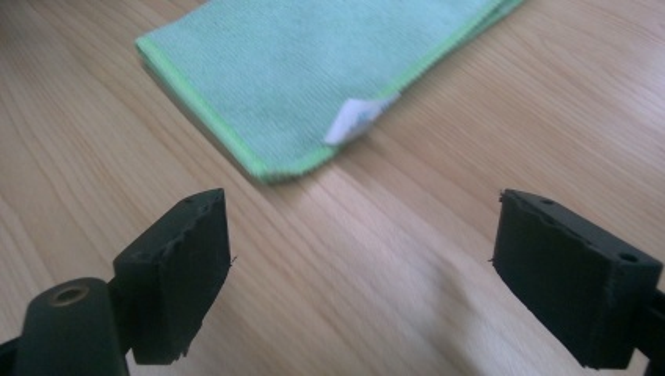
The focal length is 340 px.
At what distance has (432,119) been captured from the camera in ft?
0.519

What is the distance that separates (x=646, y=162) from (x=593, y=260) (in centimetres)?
11.6

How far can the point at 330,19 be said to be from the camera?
185 mm

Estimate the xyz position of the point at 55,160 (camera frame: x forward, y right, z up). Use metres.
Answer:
(0.160, -0.130, 0.013)

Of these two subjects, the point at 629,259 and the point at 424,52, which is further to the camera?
the point at 424,52

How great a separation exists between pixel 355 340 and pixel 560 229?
7.5 cm

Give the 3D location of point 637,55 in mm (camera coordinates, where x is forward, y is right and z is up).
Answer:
(169, 152, 66)

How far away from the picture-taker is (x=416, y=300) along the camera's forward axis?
0.123m

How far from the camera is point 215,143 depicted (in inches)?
6.27

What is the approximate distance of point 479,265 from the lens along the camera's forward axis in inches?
5.00

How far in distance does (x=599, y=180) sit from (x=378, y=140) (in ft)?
0.304

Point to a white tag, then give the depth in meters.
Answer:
[356,119], 0.146 meters

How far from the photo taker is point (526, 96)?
162 millimetres

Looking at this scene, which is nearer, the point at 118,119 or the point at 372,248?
the point at 372,248

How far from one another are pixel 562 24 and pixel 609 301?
0.178 metres

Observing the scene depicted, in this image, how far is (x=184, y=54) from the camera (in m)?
0.178

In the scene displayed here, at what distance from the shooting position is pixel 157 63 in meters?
0.173

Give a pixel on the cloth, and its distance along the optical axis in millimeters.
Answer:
(306, 71), 168 millimeters

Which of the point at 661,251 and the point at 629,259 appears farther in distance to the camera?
the point at 661,251
